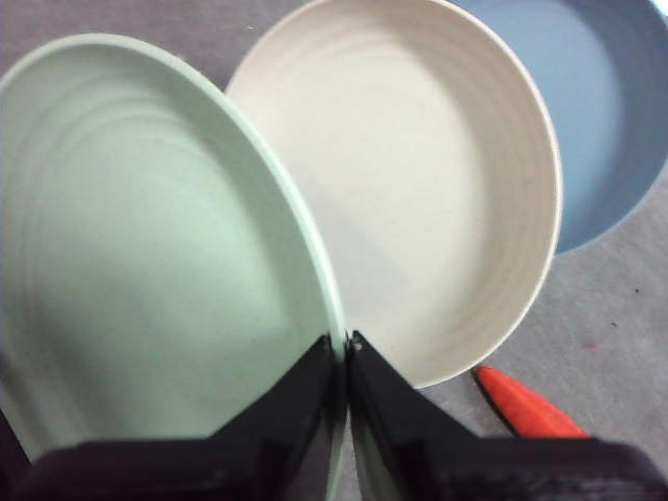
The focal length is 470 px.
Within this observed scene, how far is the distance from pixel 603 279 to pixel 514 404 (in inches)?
6.89

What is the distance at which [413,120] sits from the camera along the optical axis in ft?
0.788

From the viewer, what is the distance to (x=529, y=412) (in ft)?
0.993

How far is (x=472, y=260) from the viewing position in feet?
0.757

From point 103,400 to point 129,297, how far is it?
0.159 ft

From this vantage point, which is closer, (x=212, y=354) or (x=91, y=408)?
(x=212, y=354)

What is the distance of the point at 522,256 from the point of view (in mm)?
209

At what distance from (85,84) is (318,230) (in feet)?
0.493

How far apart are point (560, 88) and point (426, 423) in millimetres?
308

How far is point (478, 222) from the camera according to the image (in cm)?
22.7

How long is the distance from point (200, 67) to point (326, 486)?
0.399 m

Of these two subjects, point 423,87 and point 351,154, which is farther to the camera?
point 351,154

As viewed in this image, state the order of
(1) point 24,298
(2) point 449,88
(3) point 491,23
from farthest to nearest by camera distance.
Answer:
1. (3) point 491,23
2. (2) point 449,88
3. (1) point 24,298

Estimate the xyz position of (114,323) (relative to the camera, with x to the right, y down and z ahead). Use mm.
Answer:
(-82, 27, 180)

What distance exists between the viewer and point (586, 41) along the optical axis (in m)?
0.307

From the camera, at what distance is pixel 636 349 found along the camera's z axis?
0.379 metres

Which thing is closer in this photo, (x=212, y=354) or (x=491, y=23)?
(x=212, y=354)

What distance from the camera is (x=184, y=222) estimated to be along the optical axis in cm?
16.0

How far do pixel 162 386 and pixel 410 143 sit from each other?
16.1 cm

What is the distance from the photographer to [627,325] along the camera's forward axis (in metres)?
0.391

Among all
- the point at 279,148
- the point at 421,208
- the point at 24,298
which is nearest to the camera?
the point at 24,298

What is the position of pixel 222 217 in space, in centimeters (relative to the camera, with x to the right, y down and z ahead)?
(-3.6, -1.1, 15.5)

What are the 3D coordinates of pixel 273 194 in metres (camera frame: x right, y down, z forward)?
(-0.018, -0.017, 0.145)
